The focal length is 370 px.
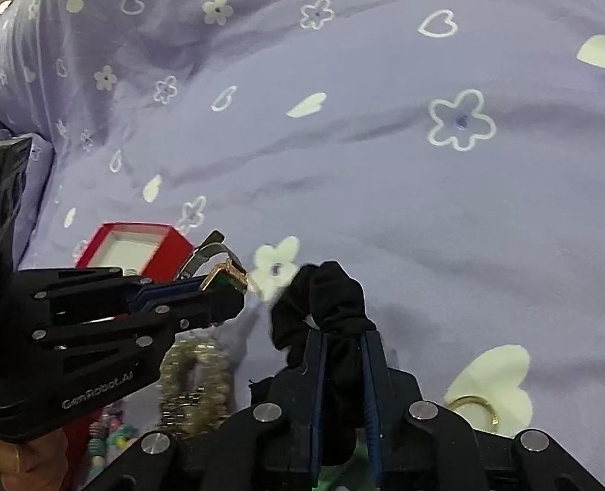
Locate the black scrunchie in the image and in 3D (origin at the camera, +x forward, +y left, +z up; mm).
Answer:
(325, 302), at (130, -8, -20)

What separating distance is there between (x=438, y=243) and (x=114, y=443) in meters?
0.243

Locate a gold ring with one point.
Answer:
(474, 408)

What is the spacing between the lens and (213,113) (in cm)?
39.0

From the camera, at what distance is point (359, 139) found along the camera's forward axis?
240 mm

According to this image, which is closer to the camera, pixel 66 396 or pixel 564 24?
pixel 66 396

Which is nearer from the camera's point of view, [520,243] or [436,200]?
[520,243]

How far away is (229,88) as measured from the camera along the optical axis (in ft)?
1.284

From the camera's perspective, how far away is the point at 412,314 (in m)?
0.158

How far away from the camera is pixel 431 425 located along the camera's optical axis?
68 millimetres

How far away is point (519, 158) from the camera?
0.166 m

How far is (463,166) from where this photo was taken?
0.604 feet

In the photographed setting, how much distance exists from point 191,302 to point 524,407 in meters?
0.155

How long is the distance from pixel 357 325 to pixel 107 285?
0.451ft

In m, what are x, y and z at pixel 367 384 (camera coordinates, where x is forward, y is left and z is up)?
(0.089, -0.016, -0.036)

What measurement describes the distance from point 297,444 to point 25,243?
85.4cm

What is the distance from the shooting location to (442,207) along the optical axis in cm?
17.9

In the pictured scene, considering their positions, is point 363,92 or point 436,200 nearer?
point 436,200

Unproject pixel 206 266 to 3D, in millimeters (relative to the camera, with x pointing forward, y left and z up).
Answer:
(240, 64, -14)
